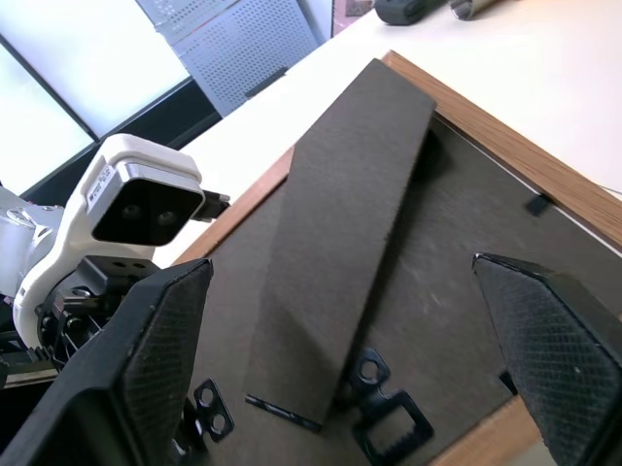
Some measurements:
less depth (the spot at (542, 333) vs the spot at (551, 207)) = The spot at (542, 333).
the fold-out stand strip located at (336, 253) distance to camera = 14.5 cm.
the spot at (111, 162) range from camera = 15.8 cm.
